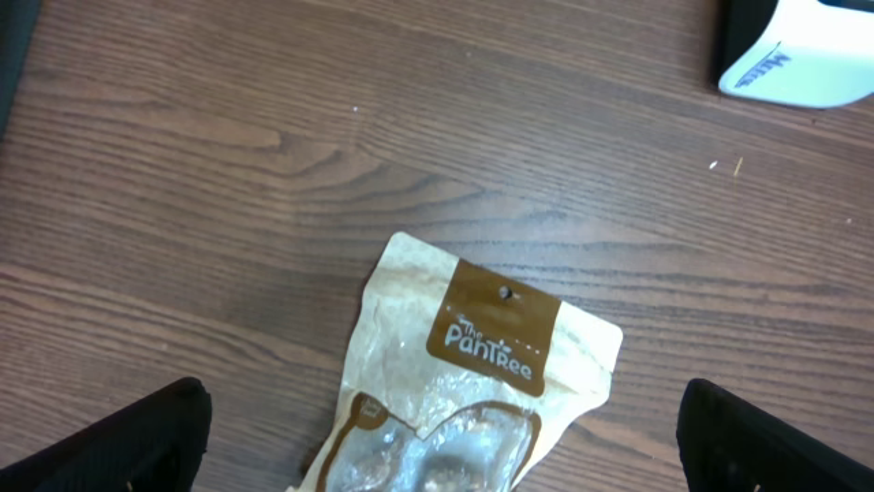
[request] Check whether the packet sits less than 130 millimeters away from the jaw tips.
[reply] Nope.
